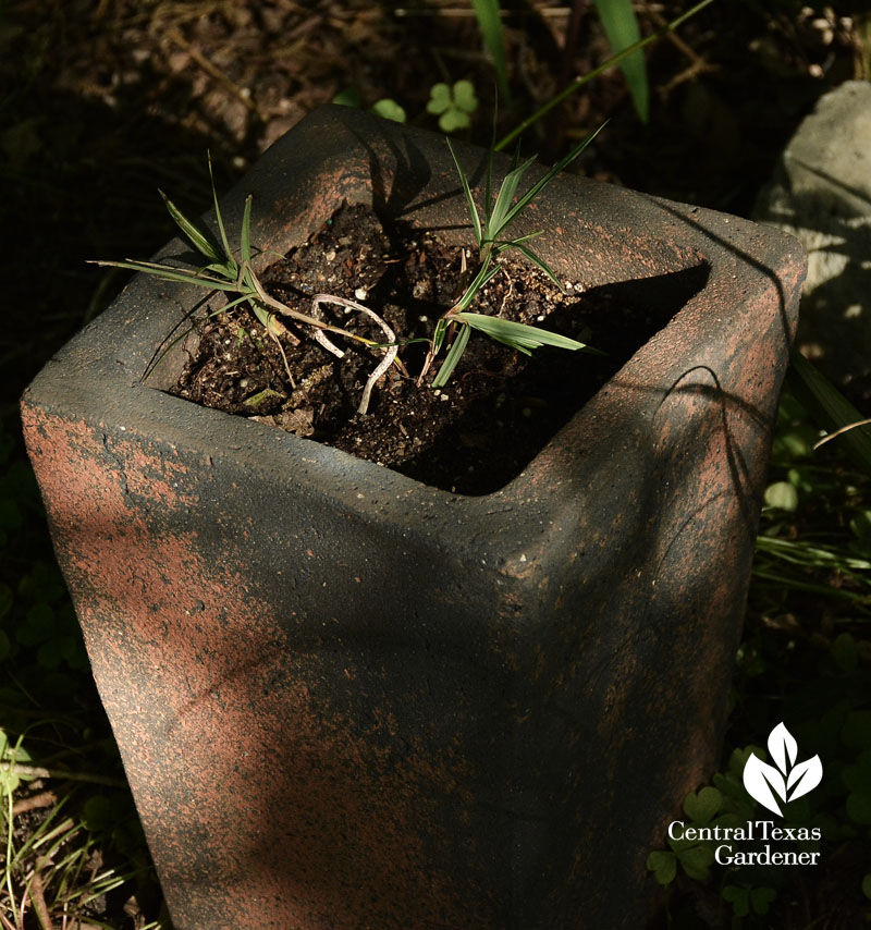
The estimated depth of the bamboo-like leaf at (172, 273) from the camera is 75.7 cm.
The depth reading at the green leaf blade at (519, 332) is 74.7 cm.
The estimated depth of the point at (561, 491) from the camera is 67.7 cm.
